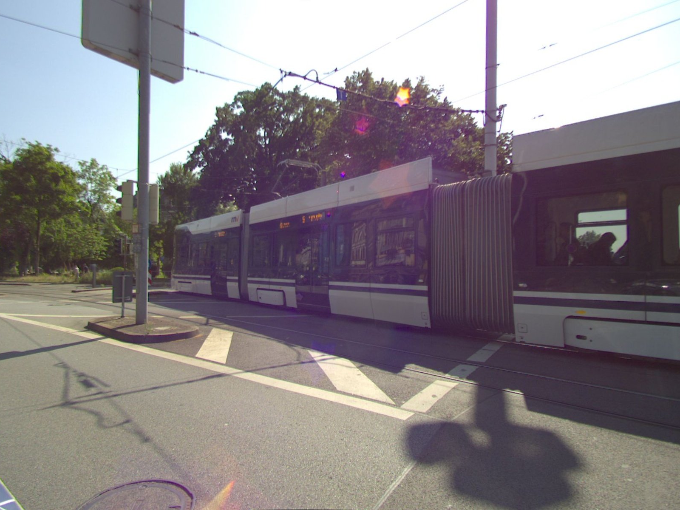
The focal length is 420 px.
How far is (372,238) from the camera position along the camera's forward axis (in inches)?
524

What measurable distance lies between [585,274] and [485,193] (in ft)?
6.95

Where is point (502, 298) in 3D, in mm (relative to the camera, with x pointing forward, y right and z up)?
(7611, 2795, -734)

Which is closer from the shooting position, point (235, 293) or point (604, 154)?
point (604, 154)

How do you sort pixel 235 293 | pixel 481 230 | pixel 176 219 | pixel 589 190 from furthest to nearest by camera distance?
pixel 176 219 → pixel 235 293 → pixel 481 230 → pixel 589 190

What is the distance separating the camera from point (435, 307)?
27.9 feet

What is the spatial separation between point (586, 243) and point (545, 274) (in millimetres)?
756

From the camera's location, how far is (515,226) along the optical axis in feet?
24.3

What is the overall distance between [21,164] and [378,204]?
5091 centimetres

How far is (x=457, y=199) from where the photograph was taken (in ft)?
27.5

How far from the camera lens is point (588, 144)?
21.7ft

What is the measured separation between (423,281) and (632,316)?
136 inches

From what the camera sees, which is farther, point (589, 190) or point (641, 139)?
point (589, 190)

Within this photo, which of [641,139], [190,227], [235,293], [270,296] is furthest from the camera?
[190,227]

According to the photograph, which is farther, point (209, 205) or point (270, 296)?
point (209, 205)

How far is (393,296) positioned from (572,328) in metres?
3.61

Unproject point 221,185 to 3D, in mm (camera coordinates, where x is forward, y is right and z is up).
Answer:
(45728, -13088, 7426)

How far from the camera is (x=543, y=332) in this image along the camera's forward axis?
281 inches

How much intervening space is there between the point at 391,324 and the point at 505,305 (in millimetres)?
2683

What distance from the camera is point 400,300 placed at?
9.31 meters

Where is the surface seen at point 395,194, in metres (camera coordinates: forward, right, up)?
(9.53, 1.21, 1.31)

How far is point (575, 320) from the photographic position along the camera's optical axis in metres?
6.66

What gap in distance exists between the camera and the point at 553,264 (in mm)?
6851
